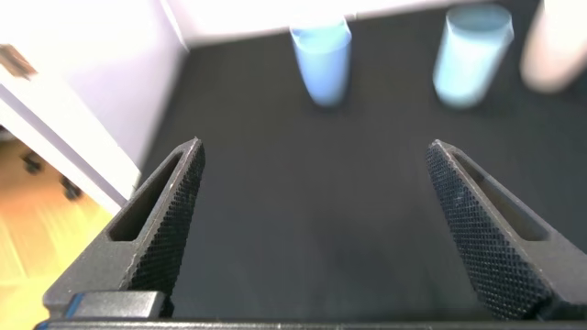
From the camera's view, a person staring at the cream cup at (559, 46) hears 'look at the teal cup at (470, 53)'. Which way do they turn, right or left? left
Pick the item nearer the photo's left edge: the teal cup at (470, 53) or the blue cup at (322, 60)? the blue cup
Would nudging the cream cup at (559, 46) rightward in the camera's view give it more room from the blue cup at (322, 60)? yes
